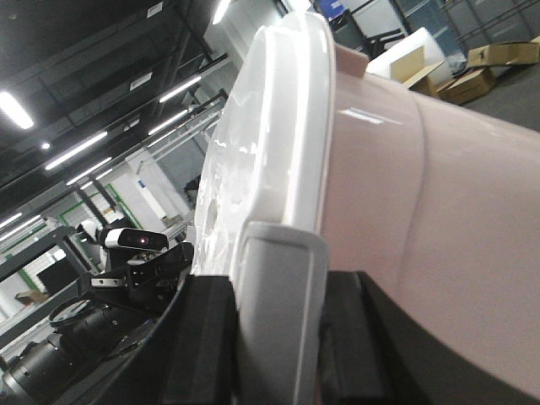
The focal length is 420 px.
<question>Going by depth from the camera, is the point at x=378, y=159 the nearer one relative to the point at x=226, y=350? Yes or no?</question>
<answer>No</answer>
<question>Distance of the bin at pixel x=438, y=186 from the lens?</question>
<answer>5.4 inches</answer>
<question>Give the depth of the point at x=288, y=51 relative to the camera.</question>
<answer>4.4 inches</answer>
